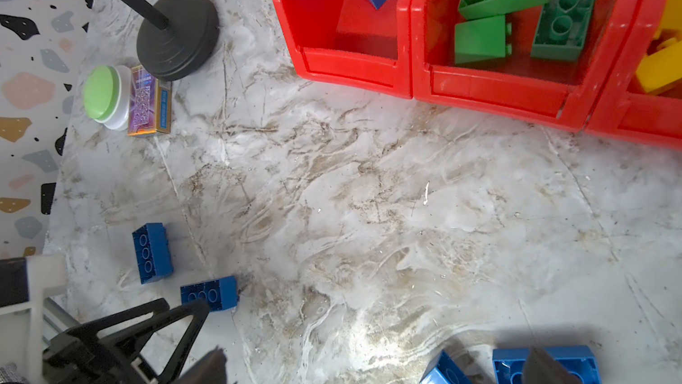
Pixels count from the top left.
**Question:** To move the view from the long blue lego at 218,290 over to the green brick at 564,21, should the camera pan left or right?
(1) left
(2) right
**Answer:** 2

**Question:** If horizontal pixel positions are counted from the image's left edge, is the long blue lego at 218,290's value larger or smaller than the gripper's?
(1) smaller
(2) larger
**Answer:** 1

**Question:** If a horizontal line sweeps up the photo from its bottom edge, which would it touch first, the long blue lego at 218,290 or the green brick at 564,21?
(1) the green brick
(2) the long blue lego
**Answer:** 2

**Question:** Is `depth(the long blue lego at 218,290) - depth(the green brick at 564,21)` positive or negative?
(1) positive
(2) negative
**Answer:** 1

**Question:** If the long blue lego at 218,290 and the green brick at 564,21 were lined up directly in front of the lens without changing how far each is from it, which would stay fully visible, the green brick at 564,21 or the long blue lego at 218,290?
(1) the green brick
(2) the long blue lego
**Answer:** 1

**Question:** A card covers exactly one half of the image, right or left. Which half must it be if the green brick at 564,21 is showing?
(1) right
(2) left
**Answer:** 2

